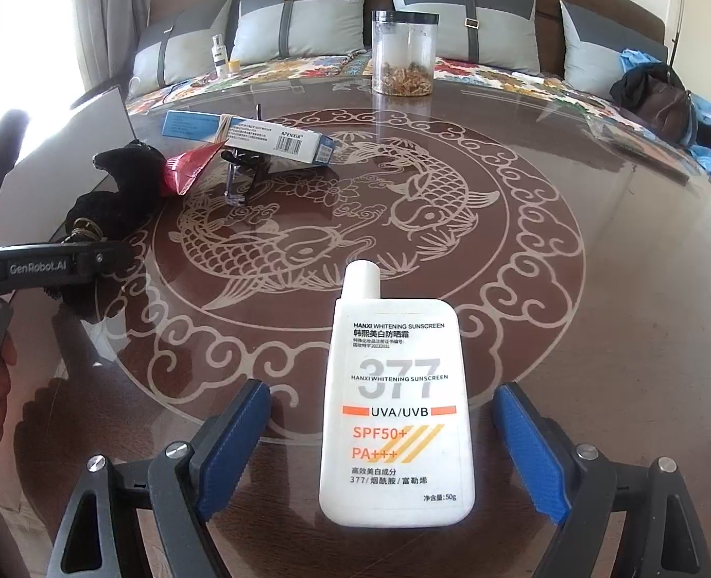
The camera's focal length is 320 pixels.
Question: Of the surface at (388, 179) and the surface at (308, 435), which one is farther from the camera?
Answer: The surface at (388, 179)

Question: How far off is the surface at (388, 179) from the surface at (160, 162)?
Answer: 0.171 m

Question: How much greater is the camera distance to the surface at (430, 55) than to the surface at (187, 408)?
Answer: 0.193 m

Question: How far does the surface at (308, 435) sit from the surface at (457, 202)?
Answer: 0.163 m

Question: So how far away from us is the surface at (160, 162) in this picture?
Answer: 0.191 m

